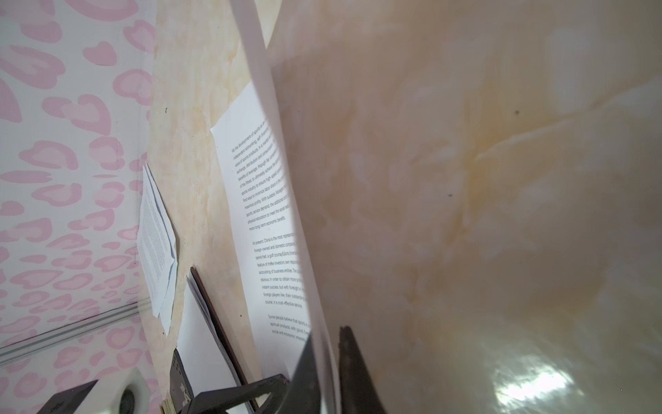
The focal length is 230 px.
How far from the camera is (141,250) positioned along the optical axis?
588 mm

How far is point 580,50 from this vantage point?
6.9cm

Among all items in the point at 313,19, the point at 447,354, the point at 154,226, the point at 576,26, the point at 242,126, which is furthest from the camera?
the point at 154,226

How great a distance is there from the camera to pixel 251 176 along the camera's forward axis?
197mm

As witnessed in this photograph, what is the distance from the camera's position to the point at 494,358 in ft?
0.307

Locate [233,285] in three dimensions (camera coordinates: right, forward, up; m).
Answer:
(-0.104, 0.253, -0.079)

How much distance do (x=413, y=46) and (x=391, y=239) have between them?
0.272 ft

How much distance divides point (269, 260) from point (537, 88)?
187mm

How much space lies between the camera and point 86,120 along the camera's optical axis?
1.254ft

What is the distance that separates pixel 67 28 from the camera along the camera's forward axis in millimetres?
303

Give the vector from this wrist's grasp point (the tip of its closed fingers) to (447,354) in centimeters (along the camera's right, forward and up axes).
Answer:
(5.6, 1.2, -1.3)

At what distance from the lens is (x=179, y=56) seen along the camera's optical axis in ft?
0.911

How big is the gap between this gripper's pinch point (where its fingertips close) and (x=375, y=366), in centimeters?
6.2

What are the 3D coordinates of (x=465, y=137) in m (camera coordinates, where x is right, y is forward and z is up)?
(0.054, 0.091, 0.026)

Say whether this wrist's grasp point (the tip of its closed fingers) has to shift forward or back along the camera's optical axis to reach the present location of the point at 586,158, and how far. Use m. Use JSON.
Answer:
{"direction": "back", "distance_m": 0.024}

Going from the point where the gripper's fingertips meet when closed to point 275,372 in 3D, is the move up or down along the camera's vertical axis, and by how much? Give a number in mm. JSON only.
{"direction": "down", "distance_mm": 91}

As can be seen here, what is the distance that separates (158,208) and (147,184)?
2.78 inches

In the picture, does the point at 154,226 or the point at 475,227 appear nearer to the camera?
the point at 475,227

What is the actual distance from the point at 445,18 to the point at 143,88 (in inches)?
19.23

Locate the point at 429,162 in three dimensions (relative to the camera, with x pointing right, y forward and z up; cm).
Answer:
(4.4, 10.2, 1.9)

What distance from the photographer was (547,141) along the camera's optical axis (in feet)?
0.250

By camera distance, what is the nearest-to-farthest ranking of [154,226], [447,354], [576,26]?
1. [576,26]
2. [447,354]
3. [154,226]

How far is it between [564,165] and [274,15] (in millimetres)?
178

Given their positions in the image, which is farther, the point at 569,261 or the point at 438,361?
the point at 438,361

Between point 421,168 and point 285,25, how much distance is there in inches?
4.99

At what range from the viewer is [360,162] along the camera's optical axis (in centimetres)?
12.5

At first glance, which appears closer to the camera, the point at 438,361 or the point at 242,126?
the point at 438,361
